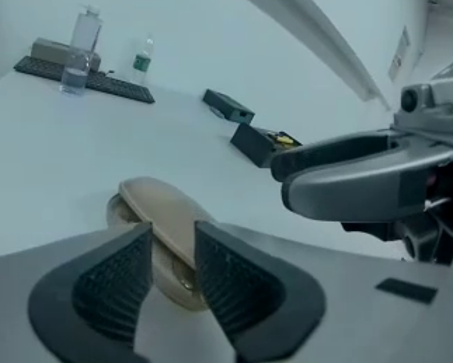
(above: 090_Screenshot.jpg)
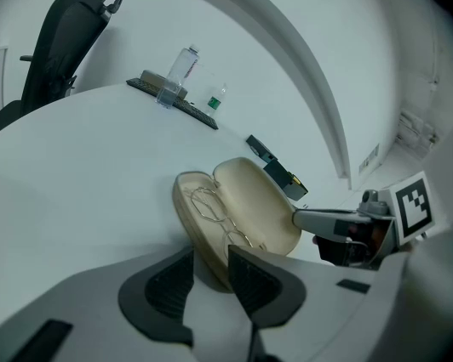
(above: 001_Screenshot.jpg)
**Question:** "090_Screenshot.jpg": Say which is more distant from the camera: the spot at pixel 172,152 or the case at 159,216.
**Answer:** The spot at pixel 172,152.

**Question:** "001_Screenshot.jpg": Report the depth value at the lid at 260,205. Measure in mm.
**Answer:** 189 millimeters.

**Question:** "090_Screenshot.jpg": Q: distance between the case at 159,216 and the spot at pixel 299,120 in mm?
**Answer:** 1603 millimeters.

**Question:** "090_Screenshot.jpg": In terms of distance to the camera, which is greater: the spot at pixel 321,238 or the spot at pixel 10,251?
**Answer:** The spot at pixel 321,238.

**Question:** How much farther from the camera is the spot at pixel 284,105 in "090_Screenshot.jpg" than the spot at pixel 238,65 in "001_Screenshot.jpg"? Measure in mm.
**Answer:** 768 millimeters.

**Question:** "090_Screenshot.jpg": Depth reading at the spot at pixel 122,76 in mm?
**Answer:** 707 millimeters.

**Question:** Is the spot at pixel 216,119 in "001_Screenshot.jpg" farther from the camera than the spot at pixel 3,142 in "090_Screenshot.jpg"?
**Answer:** Yes.

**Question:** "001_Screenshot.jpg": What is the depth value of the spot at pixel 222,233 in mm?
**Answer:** 150 millimeters.

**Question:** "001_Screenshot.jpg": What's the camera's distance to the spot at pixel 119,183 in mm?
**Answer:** 113 millimeters.

